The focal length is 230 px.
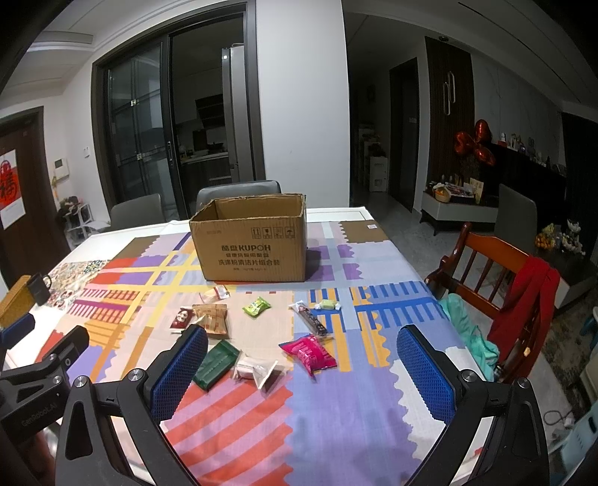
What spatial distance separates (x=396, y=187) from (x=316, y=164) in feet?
7.350

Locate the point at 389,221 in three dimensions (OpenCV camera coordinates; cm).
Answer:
(101.8, -42.3, 254.8)

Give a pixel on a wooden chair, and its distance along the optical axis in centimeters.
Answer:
[492, 250], 49.5 centimeters

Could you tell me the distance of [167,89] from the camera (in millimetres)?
1178

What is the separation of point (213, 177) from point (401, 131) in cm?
298.0

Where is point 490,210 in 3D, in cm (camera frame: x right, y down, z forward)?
(221.0, -55.4, 201.1)

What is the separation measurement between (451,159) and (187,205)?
2.797 m

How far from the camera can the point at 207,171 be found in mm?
3293

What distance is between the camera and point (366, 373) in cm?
29.7

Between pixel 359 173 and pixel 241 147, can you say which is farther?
pixel 359 173

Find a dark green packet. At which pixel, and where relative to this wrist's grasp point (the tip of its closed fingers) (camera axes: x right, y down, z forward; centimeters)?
(217, 363), offset (-13.2, 12.7, 18.2)

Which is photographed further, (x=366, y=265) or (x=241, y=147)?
(x=241, y=147)

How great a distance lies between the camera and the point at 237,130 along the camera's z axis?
4.961 ft

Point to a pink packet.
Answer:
(309, 353)

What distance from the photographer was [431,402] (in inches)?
2.62

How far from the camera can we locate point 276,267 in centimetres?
47.0

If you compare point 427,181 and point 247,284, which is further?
point 427,181

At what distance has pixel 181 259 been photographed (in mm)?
604

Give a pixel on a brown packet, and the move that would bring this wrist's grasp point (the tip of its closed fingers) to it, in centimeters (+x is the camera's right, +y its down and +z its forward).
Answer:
(213, 317), offset (-15.3, 6.5, 23.5)

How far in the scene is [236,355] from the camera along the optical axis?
327 mm

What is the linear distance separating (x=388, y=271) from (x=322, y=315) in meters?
0.203

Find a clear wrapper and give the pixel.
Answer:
[256,370]
